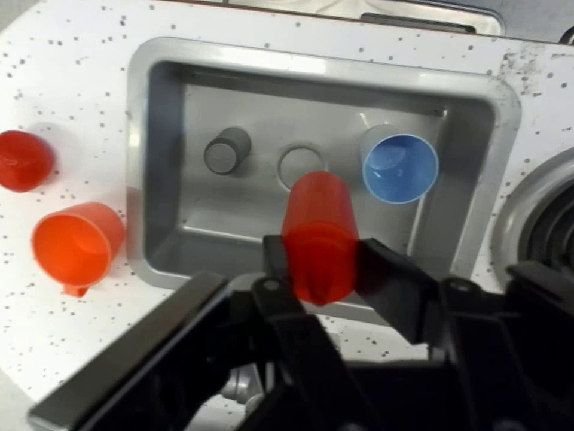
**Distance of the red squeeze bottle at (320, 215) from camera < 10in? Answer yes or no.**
Yes.

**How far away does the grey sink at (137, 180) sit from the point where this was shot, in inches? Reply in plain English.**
Judging by eye, the grey sink at (137, 180) is 12.4in from the camera.

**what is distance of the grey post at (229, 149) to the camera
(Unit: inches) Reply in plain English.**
From the viewpoint of this photo, the grey post at (229, 149) is 12.5in away.

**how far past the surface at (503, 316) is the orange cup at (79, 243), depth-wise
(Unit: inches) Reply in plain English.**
Taking the surface at (503, 316) as the reference, the orange cup at (79, 243) is farther away by 8.1in.

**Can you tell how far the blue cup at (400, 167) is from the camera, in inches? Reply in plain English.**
The z-distance from the camera to the blue cup at (400, 167) is 12.3in.

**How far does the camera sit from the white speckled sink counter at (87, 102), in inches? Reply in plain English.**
Measured from the camera, the white speckled sink counter at (87, 102) is 11.9in away.

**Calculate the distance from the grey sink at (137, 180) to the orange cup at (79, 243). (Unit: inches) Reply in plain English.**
The straight-line distance between the grey sink at (137, 180) and the orange cup at (79, 243) is 2.7in.

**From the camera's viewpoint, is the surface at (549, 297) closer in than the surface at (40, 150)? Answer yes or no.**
Yes.

